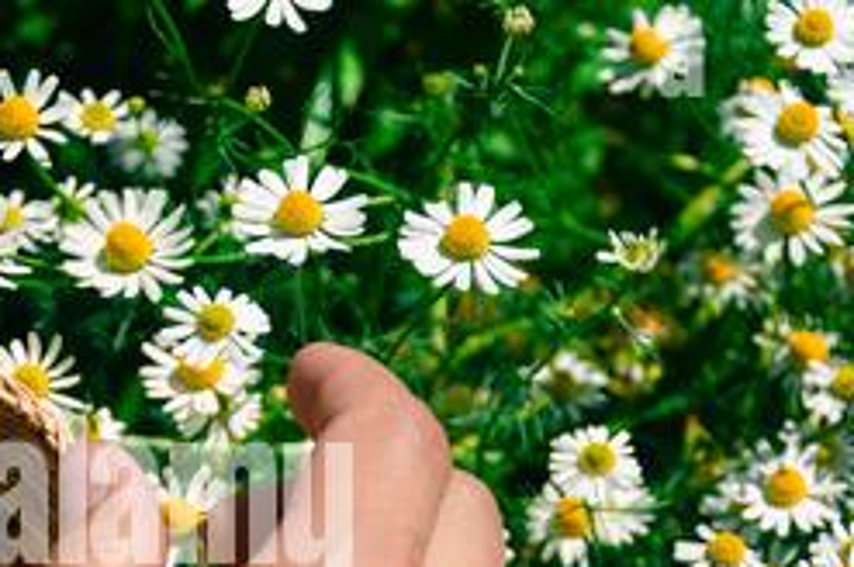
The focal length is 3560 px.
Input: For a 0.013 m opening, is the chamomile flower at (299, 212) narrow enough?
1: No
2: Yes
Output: 1: No
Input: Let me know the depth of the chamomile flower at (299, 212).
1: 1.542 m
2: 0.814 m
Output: 2: 0.814 m
